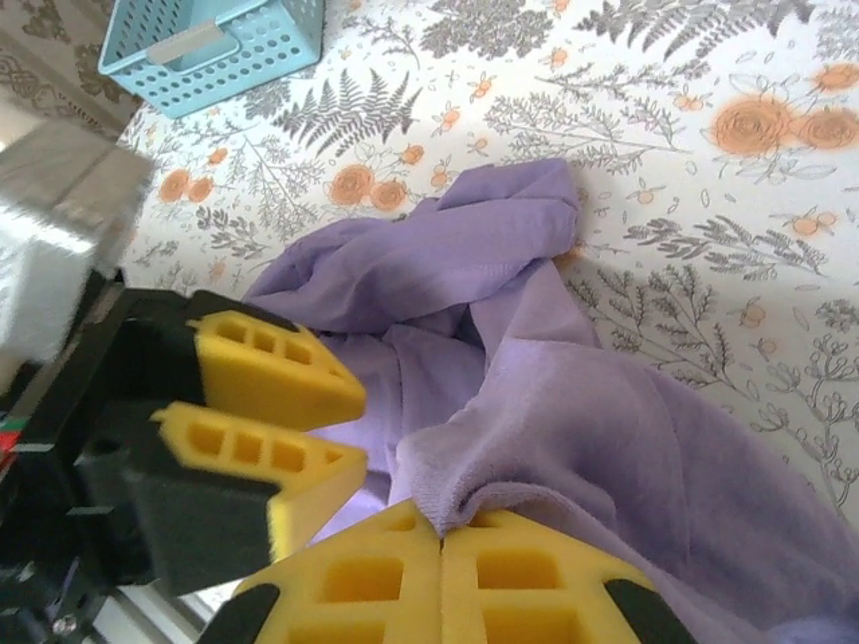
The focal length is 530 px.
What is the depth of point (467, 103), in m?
0.423
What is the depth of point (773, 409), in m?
0.269
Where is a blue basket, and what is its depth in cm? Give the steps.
Position in the image: (185, 54)
Edge pixels: (99, 59), (318, 59)
Apparent span = 318 - 99 = 219 px
Real span ≈ 21.5 cm
Depth = focal length * real span / apparent span = 530 * 21.5 / 219 = 52.0 cm
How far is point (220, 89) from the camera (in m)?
0.533
